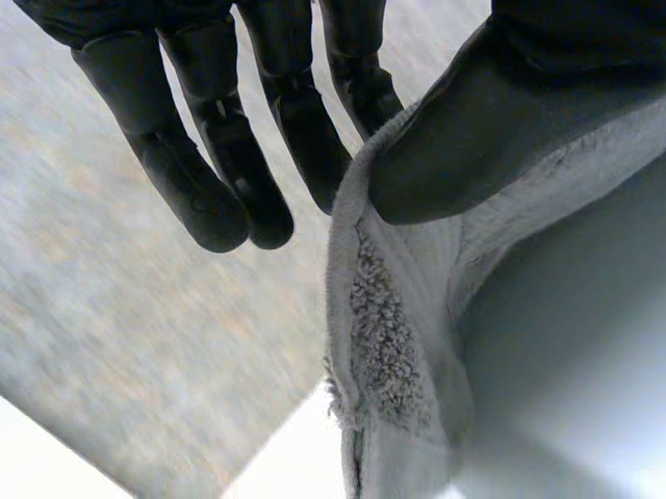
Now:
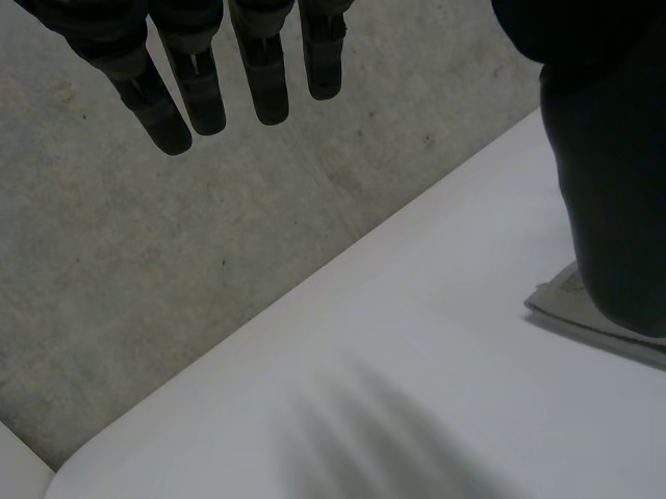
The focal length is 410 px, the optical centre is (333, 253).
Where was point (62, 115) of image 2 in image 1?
[131, 187]
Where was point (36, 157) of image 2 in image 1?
[116, 232]
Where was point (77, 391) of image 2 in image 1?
[196, 454]
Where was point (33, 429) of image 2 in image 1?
out of view
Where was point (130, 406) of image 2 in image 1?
[249, 461]
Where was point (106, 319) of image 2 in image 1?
[209, 377]
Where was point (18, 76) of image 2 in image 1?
[86, 161]
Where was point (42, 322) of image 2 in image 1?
[151, 391]
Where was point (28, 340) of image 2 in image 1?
[142, 411]
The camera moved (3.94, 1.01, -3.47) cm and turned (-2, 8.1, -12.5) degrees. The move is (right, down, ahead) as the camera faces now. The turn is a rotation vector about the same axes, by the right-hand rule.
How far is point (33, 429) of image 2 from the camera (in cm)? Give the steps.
Same point in image 1: out of view, so can't triangulate
Depth by eye ≈ 56.5 cm
